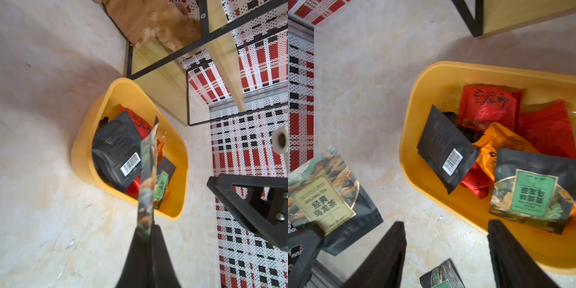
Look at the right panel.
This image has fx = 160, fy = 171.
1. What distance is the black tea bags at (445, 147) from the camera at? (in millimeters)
Looks like 217 millimeters.
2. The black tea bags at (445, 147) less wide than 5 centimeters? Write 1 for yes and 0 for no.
0
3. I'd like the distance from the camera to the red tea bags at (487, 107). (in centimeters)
Roughly 21 centimeters.
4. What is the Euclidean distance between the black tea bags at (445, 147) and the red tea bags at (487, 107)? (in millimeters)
About 73 millimeters apart.
